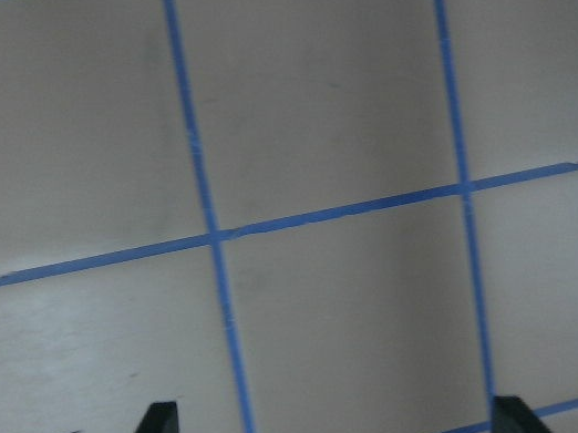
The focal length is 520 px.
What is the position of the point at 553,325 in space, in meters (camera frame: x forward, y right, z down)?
(0.516, 0.267, 0.110)

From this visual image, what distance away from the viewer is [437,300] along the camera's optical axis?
0.50m

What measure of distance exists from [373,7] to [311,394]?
36.6 cm

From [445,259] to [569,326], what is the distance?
0.499ft

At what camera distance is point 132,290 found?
0.46 metres

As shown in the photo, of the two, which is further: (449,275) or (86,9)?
(449,275)

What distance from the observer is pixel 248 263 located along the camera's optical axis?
0.47 metres

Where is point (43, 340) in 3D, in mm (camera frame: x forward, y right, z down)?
(457, -218, 110)

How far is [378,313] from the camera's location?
0.49 metres

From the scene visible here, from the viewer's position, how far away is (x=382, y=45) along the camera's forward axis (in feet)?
1.55

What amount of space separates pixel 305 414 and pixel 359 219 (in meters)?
0.20

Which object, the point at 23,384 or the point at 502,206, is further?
the point at 502,206

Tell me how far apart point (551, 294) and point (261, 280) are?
292mm

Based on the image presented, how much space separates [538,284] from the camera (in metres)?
0.51

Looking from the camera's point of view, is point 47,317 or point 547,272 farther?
point 547,272

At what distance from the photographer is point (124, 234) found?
45.5 cm

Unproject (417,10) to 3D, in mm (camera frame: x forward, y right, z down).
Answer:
(470, 117, -187)

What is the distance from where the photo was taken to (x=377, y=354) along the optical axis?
49.7 centimetres

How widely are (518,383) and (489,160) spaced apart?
22.8 cm

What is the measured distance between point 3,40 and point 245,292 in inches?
11.64

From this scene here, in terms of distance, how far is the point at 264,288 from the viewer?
47.7 centimetres
